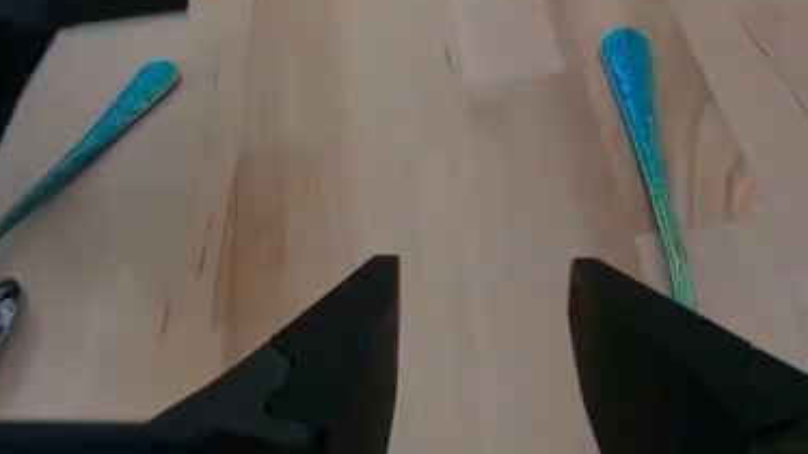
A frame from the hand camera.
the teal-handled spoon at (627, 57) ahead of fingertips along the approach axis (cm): 18.4
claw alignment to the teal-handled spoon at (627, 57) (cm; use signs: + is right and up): [+6.8, +0.4]
